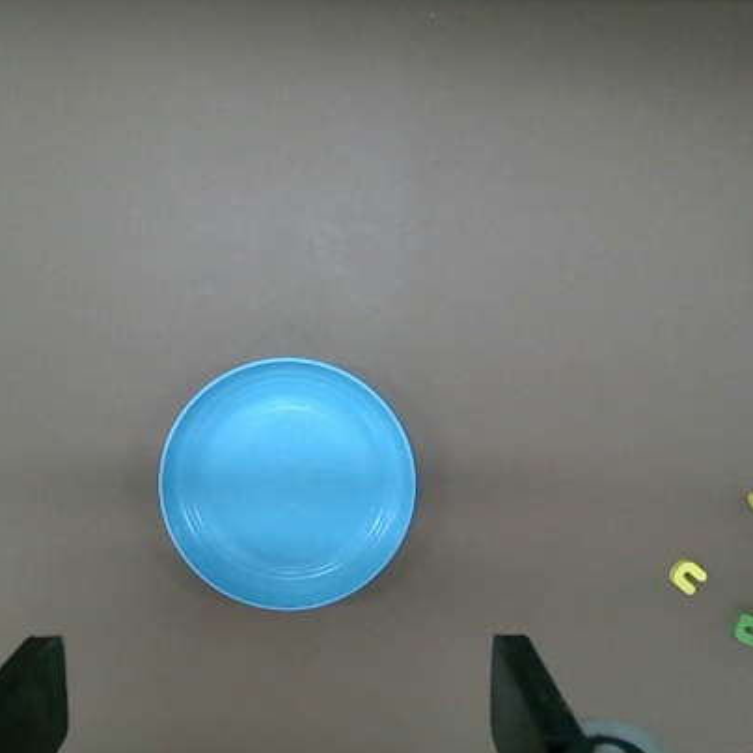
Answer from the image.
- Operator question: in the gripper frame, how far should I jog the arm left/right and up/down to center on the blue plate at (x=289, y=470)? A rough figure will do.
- The gripper should go 1 in to the left and 2 in down.
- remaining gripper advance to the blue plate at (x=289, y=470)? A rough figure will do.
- Still 16 in.
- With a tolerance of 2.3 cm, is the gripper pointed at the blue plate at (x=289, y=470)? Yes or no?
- no
